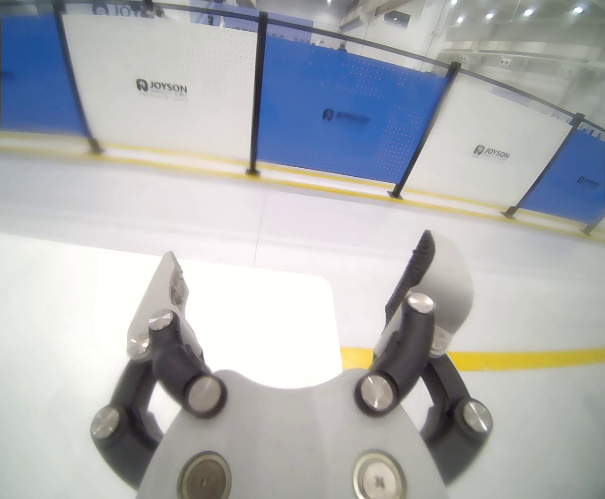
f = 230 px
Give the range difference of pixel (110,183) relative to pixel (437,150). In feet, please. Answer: -1.3
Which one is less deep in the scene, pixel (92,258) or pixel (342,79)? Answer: pixel (92,258)
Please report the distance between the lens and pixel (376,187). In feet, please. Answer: 7.5
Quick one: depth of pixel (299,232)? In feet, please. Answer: 5.2
